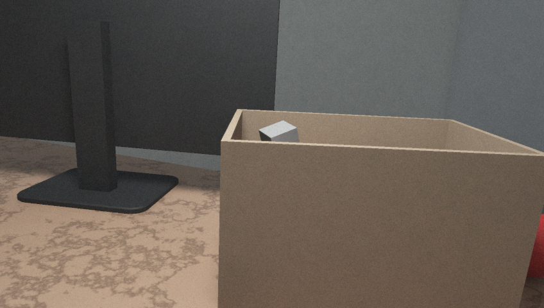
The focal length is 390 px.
Query: How distant is the surface at 274,291 from the surface at 210,268? Answer in a sentence.
Result: The surface at 210,268 and the surface at 274,291 sit about 10.5 cm from each other.
Query: How distant is the surface at 483,258 from the monitor seen at 130,85? Answer in a sentence.
Result: The monitor seen at 130,85 and the surface at 483,258 sit about 54.0 cm from each other.
Query: How distant is the surface at 337,225 from the surface at 183,203? Answer in a sentence.
Result: The surface at 183,203 and the surface at 337,225 sit about 34.8 cm from each other.
Query: How distant is the surface at 201,11 from the surface at 396,214? Answer in a sentence.
Result: The surface at 396,214 and the surface at 201,11 sit about 41.0 cm from each other.
Query: How far off is the surface at 483,258 from whoever took this picture? Answer in a sentence.
Result: The camera depth at the surface at 483,258 is 37.6 cm.
Query: The surface at 210,268: more than 90 cm from the lens or not?
Result: Nope.
